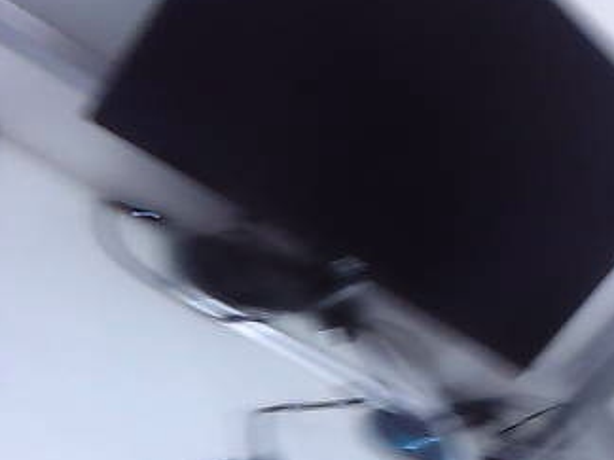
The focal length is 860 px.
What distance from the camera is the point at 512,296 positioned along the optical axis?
0.90m

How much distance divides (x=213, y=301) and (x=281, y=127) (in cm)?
16.9

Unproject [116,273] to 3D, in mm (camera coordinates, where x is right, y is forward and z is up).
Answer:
(-155, 737, -37)

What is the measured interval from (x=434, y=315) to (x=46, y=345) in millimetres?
432

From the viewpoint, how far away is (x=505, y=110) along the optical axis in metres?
0.81

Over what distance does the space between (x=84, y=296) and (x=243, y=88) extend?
22.2 centimetres

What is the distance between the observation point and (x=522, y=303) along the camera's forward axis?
906 millimetres

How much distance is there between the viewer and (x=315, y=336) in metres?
0.90

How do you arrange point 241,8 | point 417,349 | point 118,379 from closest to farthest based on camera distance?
point 118,379, point 241,8, point 417,349

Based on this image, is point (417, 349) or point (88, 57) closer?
point (88, 57)

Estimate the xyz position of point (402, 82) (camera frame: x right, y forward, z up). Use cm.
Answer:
(8.6, 78.1, 13.2)

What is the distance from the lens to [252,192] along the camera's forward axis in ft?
2.62

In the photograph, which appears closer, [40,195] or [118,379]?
[118,379]

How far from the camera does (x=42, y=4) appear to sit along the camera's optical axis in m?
0.81

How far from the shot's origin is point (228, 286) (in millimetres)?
810

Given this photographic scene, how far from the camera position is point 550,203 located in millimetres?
862

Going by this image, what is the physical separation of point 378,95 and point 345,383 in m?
0.28

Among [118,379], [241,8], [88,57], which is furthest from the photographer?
[88,57]

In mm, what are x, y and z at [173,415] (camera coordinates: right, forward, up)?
(-91, 601, -128)

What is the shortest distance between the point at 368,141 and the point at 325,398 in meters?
0.24

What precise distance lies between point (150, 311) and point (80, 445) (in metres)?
0.21

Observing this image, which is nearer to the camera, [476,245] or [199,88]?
[199,88]

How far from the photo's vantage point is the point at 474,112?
0.81 m
